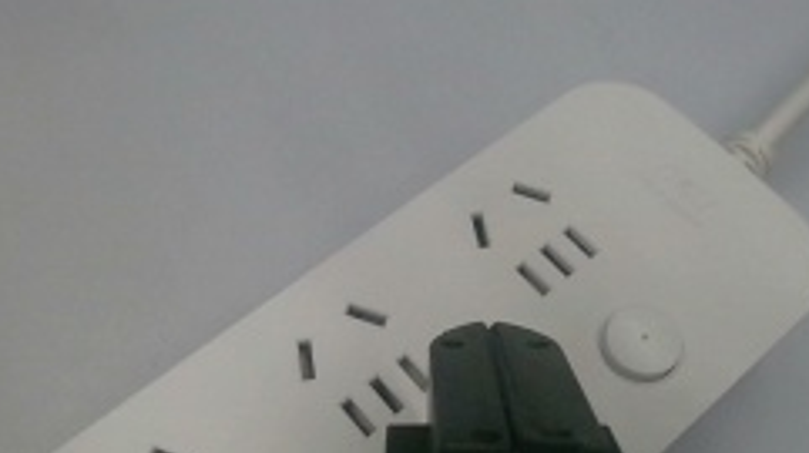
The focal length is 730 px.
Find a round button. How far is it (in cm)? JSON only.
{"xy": [639, 330], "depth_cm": 13.3}
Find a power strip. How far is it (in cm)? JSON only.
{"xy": [605, 236], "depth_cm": 14.1}
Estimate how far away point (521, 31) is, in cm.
20.3
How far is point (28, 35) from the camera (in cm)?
19.8
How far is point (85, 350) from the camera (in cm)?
16.3
